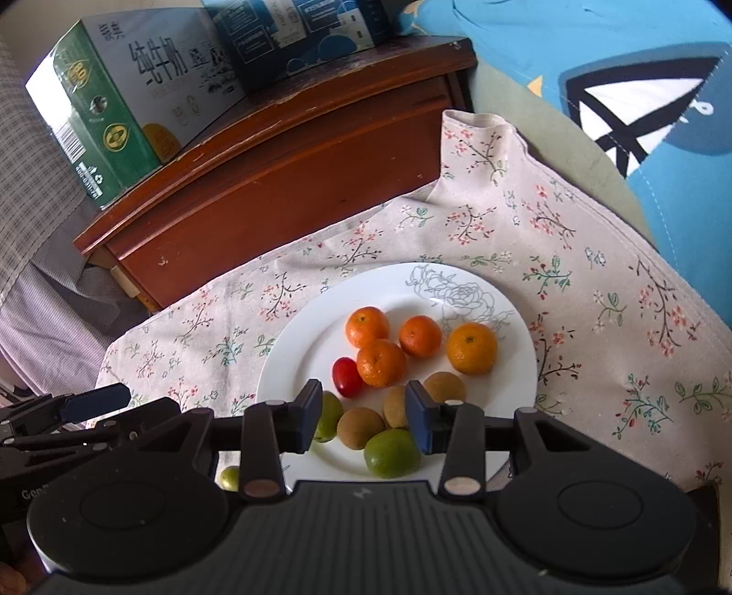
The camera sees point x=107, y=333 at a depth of 0.524 m.
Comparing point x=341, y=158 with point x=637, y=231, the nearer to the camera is point x=637, y=231.
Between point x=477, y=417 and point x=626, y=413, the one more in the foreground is point x=477, y=417.
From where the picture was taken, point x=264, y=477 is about 0.060 m away.
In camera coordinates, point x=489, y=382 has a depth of 0.205 m.
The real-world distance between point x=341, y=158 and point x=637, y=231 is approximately 0.271 m.
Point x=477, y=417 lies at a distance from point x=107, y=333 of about 0.680 m.
